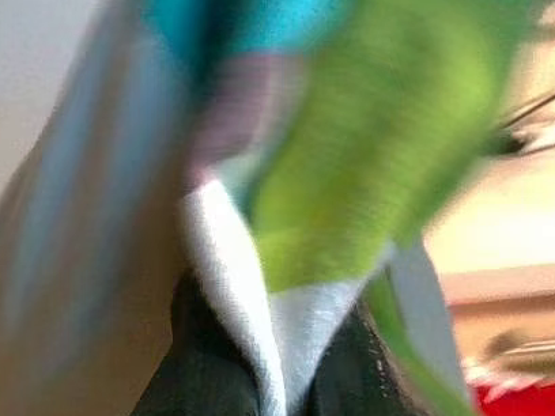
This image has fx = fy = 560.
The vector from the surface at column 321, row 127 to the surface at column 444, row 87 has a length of 1.9 centimeters.
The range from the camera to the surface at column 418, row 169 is 7.5 centimeters.
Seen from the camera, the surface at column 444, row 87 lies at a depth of 8.0 centimeters.
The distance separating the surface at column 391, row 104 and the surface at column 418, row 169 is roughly 1.0 centimeters.
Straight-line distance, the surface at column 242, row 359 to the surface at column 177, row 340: 0.9 centimeters.
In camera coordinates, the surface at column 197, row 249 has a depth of 6.5 centimeters.
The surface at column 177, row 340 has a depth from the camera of 6.5 centimeters.
